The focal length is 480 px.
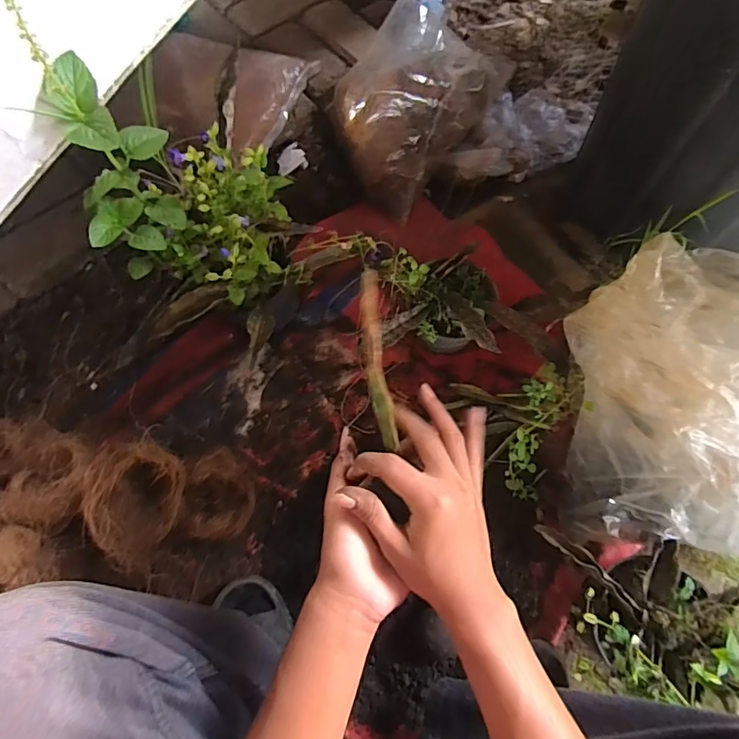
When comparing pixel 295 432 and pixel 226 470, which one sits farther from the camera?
pixel 295 432

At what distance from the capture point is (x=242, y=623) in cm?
49.3

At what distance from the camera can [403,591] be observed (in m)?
0.34

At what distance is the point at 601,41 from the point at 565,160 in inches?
14.76

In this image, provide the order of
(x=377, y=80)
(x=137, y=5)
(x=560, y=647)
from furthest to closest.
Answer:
(x=377, y=80) > (x=560, y=647) > (x=137, y=5)

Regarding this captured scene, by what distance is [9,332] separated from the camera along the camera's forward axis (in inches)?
32.01

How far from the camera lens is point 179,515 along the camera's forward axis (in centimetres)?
60.3

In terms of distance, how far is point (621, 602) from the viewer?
53.4 centimetres

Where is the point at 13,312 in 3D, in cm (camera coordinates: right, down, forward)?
(-60.8, -9.7, 82.2)

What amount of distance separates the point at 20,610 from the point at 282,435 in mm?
452

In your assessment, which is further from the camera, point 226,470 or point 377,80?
point 377,80

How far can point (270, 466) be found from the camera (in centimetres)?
71.9

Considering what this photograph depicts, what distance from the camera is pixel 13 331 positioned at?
0.81 meters

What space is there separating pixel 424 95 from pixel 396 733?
0.93m

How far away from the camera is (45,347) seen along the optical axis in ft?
2.65

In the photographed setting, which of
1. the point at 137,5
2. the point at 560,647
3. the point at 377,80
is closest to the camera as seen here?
the point at 137,5

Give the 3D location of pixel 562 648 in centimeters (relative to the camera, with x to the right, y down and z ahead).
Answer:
(25.4, 36.8, 63.3)

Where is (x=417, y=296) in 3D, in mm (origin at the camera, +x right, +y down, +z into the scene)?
(70, -106, 699)

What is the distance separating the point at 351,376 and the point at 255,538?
276mm

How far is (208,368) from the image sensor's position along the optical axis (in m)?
0.77

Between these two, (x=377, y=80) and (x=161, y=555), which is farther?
(x=377, y=80)

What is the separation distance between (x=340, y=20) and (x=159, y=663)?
1131 mm

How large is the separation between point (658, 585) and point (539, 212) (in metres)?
0.64
